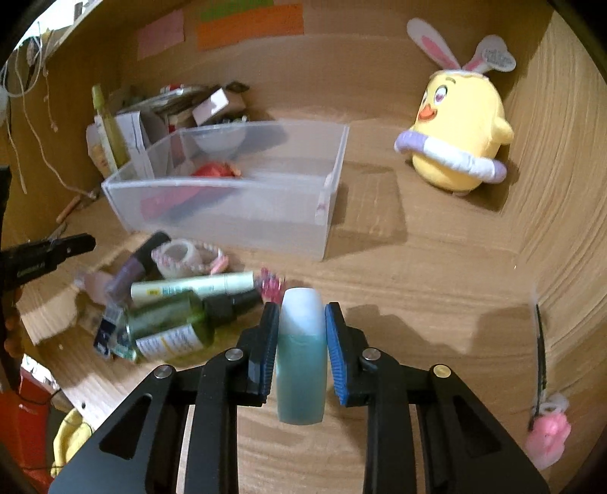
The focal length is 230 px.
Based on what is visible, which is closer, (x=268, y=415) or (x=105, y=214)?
(x=268, y=415)

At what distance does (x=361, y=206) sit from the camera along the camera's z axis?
255mm

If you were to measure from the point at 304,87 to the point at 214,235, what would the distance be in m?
0.308

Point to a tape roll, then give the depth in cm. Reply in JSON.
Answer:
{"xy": [178, 258], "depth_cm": 18.3}

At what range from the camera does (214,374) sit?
0.066m

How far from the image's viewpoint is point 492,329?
138mm

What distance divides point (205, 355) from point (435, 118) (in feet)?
1.103

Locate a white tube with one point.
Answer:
(193, 288)

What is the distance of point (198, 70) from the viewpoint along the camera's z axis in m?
0.327

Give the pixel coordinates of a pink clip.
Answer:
(546,436)

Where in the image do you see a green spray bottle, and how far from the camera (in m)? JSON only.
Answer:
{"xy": [170, 326], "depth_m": 0.122}

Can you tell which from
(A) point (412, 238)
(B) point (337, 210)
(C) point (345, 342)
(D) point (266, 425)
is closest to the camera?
(C) point (345, 342)

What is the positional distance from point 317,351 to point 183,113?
1.363 ft

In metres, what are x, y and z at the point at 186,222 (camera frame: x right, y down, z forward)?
(-0.110, -0.029, 0.209)

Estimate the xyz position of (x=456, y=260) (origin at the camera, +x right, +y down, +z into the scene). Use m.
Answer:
(0.154, 0.008, 0.191)

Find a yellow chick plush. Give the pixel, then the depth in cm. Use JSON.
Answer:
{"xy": [459, 151], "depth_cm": 19.2}

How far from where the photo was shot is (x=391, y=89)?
0.298 metres

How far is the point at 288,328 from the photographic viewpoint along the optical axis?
0.109 metres

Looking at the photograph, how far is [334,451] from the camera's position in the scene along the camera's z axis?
0.098m

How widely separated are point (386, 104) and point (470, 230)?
0.251m

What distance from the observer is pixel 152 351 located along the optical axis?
11.9 cm

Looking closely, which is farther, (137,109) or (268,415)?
(137,109)
